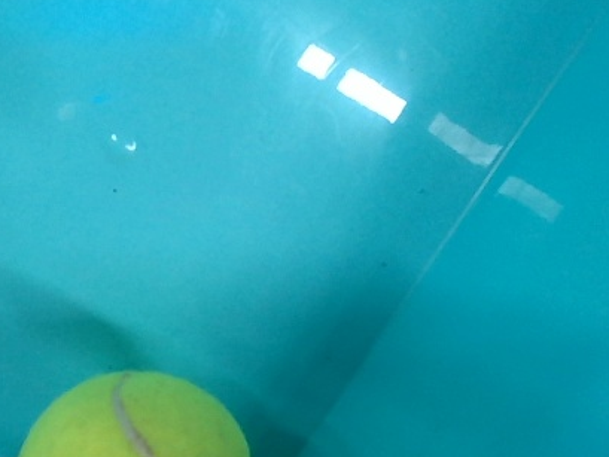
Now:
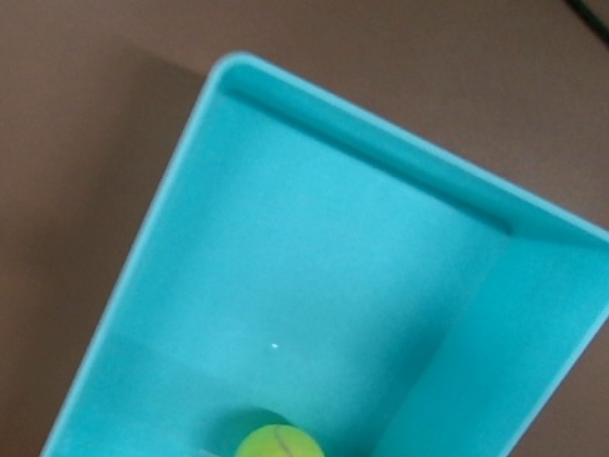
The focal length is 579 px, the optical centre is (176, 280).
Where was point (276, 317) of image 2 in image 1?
[163, 83]
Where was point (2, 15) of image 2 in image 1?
out of view
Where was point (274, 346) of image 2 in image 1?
[158, 156]
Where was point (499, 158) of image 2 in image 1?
out of view
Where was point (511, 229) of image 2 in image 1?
out of view
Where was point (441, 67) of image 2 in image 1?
out of view
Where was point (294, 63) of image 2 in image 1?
out of view
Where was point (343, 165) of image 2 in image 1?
out of view
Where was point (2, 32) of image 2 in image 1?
out of view
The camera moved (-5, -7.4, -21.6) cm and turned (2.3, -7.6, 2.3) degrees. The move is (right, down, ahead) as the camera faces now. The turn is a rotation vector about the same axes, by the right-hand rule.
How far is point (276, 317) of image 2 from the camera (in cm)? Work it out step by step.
In image 1: (163, 83)
Lens distortion: small
With the camera's turn undone = (163, 83) rotated by (-2.3, 7.6, -2.3) degrees = (232, 107)
Parallax in y = 107 - 317 = -210 px
Pixels from centre = 107 - 280 = -173 px
Depth = (focal length × move down - pixels from centre × move ahead) / parallax = (579 × (-7.4) - (-173) × (-21.6)) / (-210) = (-4284.6 - 3736.8) / (-210) = -8021.4 / (-210) = 38.2 cm
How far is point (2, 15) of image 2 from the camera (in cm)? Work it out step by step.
In image 1: out of view, so can't triangulate
Depth by eye ≈ 32.4 cm
